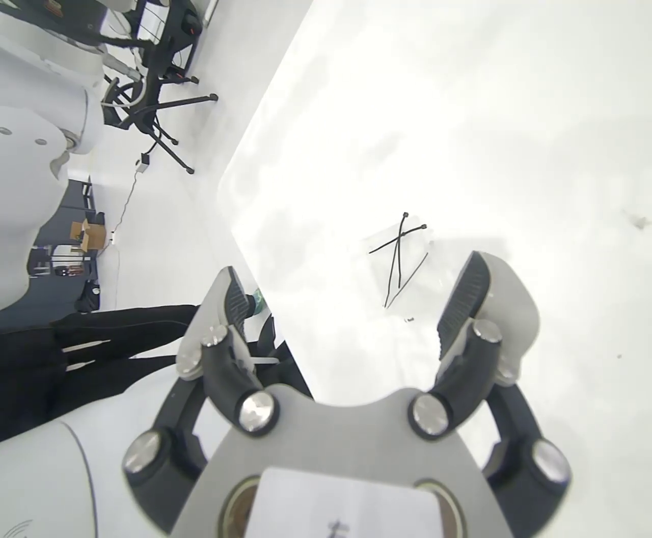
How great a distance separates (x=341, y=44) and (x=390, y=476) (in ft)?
1.52

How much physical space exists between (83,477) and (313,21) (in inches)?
25.28

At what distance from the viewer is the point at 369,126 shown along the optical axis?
0.31m

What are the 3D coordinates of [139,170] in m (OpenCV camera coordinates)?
(-2.454, -0.967, 2.703)

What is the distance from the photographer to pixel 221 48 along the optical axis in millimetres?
1802

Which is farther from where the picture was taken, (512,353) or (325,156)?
(325,156)

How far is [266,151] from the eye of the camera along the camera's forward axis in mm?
428

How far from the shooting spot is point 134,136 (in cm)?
279.0

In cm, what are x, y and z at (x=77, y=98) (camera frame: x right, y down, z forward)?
(-27.3, -15.7, 23.0)

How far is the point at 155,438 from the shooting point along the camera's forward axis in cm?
6.2

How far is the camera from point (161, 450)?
0.06 m

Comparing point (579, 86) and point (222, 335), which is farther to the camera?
point (579, 86)

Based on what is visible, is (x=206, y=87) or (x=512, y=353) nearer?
(x=512, y=353)

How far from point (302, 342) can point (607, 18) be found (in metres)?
0.48

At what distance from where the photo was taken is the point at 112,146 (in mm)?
3175

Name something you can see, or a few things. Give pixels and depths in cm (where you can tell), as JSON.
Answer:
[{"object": "zip ties", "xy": [400, 255]}, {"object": "counter", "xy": [509, 102], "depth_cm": 22.6}]

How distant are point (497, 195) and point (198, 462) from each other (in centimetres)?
28.0

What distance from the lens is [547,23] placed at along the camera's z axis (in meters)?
0.21
